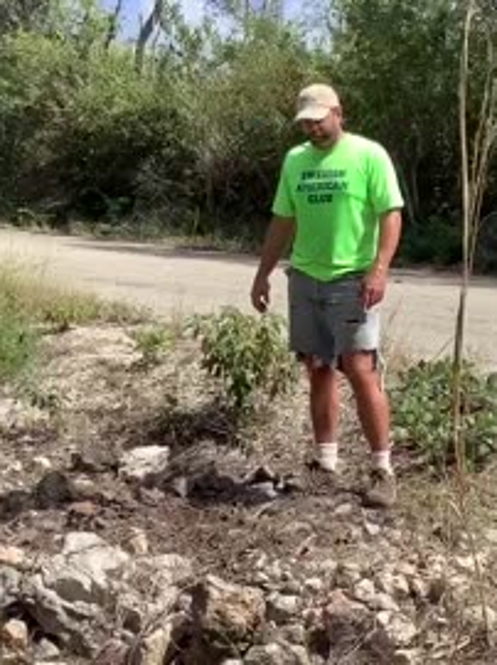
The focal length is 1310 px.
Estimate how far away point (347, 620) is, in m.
4.090
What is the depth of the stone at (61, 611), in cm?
418.0
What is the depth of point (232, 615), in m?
4.059
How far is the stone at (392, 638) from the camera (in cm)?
405.1
